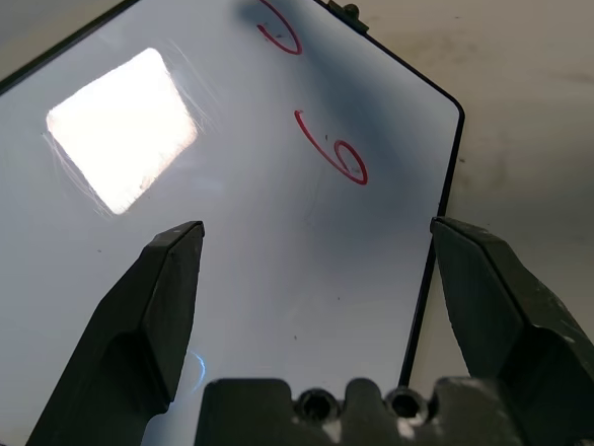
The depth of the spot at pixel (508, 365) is 8 cm.
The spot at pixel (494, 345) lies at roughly 9 cm from the camera.
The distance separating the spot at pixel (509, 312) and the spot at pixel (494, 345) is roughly 1 cm.
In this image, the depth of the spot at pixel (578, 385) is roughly 7 cm.
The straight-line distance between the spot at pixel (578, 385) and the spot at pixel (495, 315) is 2 cm.
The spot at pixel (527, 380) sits 8 cm from the camera.
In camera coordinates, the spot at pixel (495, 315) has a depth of 9 cm.
